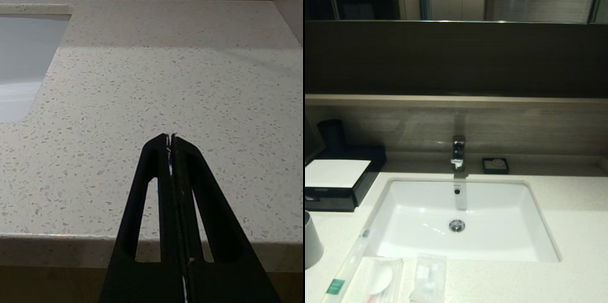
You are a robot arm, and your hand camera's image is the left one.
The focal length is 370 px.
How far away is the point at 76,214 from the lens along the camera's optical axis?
0.245m

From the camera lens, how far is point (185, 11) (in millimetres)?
511

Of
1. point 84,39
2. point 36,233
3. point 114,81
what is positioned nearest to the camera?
point 36,233

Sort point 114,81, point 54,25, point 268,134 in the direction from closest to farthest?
point 268,134
point 114,81
point 54,25

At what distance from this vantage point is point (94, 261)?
0.810ft

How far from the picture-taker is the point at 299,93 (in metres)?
0.351

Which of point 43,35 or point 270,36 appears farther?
point 43,35

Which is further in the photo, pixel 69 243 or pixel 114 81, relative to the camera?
pixel 114 81

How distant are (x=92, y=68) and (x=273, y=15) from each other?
0.865 ft

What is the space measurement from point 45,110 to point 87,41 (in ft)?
0.474

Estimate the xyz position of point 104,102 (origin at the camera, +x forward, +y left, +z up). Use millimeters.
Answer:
(345, 44, 45)

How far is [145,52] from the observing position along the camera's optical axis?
1.385ft

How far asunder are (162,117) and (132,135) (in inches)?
1.41

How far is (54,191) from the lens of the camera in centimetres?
26.0

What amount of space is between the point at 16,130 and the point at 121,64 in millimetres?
142

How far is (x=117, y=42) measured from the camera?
44.3 cm

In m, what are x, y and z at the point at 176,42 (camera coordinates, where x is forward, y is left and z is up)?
(0.438, -0.028, 0.128)

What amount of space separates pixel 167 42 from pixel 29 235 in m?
0.291

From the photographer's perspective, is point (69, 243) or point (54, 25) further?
point (54, 25)

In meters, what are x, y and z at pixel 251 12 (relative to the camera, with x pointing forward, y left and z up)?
(0.502, -0.134, 0.186)

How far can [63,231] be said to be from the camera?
0.235 m

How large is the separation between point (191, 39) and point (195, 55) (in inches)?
1.61

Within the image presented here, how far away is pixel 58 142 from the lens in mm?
302
